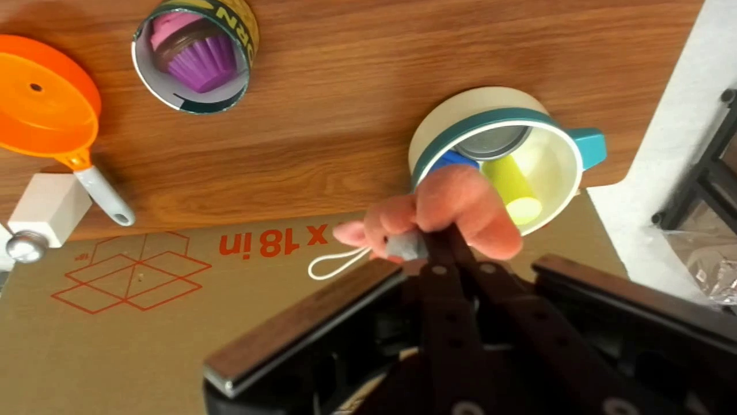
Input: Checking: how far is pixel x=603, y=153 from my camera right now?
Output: ~30.5 centimeters
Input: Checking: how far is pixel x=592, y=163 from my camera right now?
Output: ~31.2 centimeters
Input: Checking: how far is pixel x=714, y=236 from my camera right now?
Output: ~130.0 centimeters
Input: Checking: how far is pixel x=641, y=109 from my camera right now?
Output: ~35.0 centimeters
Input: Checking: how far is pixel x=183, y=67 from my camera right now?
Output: ~24.9 centimeters
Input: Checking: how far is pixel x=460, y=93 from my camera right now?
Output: ~32.8 centimeters
